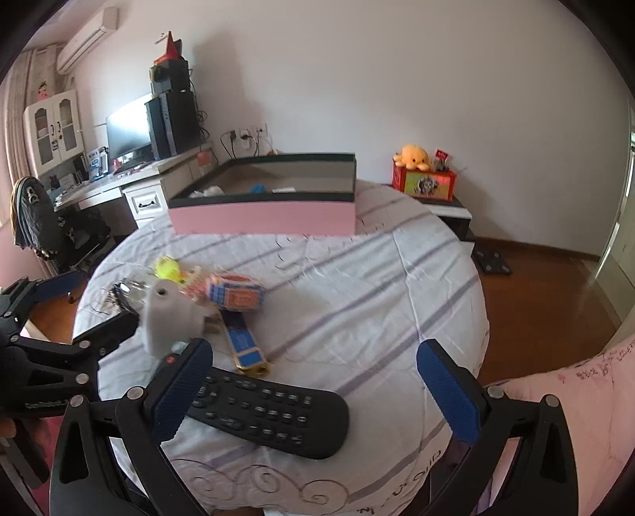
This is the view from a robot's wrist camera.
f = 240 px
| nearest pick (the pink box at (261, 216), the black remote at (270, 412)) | black remote |
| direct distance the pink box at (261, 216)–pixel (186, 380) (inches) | 10.1 |
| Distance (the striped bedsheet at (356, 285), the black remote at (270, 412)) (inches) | 5.6 |
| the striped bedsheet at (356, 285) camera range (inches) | 9.0 |
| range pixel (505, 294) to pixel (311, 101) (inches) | 61.4 |
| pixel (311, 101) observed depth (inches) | 43.3 |
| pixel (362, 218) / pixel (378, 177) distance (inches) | 45.3 |
